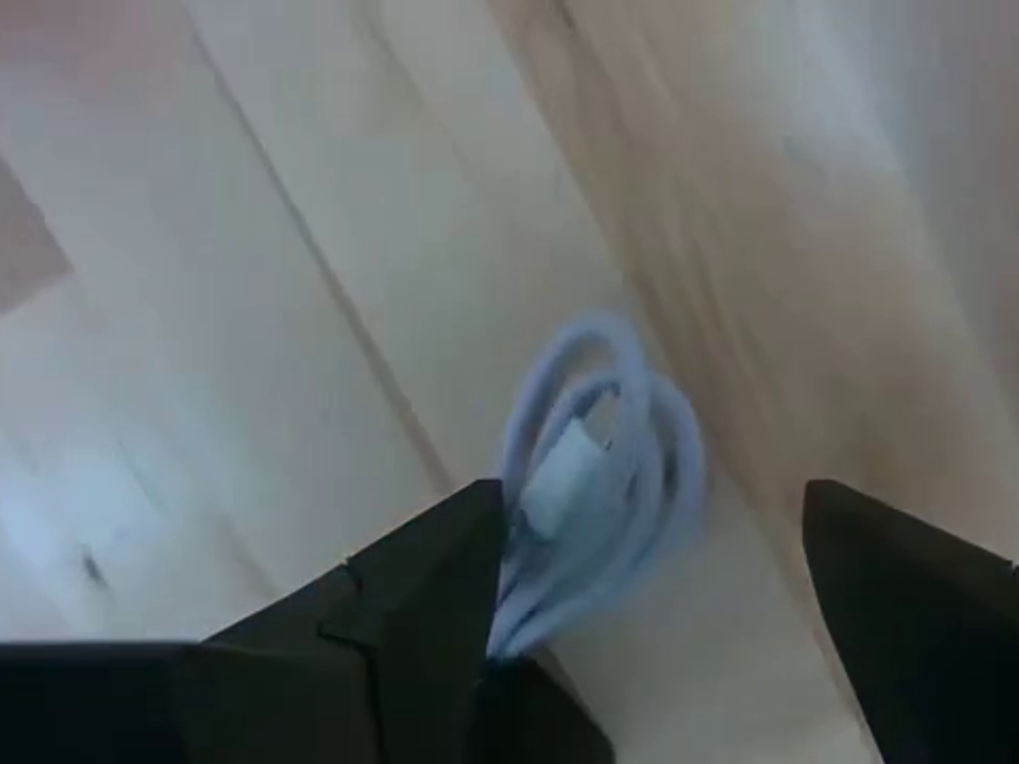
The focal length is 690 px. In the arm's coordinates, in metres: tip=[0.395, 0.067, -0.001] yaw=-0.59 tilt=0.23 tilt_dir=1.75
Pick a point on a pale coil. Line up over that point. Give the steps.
Pale coil: at (593, 478)
Going straight down, the gripper lands at: (661, 488)
Error right in the image ≈ -0.011 m
Error up in the image ≈ 0.002 m
Image right, in the arm's axes = (cos(yaw), sin(yaw)) = (cos(-0.59), sin(-0.59)) = (0.831, -0.556)
Image up, in the arm's axes = (-sin(yaw), cos(yaw)) = (0.556, 0.831)
Move = error right * image right + error up * image up = -0.011 * (0.831, -0.556) + 0.002 * (0.556, 0.831) = (-0.008, 0.008) m
Goal = tip + move = (0.395, 0.067) + (-0.008, 0.008) = (0.387, 0.075) m
Length of the move = sqrt((-0.008)^2 + 0.008^2) = 0.011 m
Lined up already (within 0.02 m)? 0.011 < 0.02, so yes
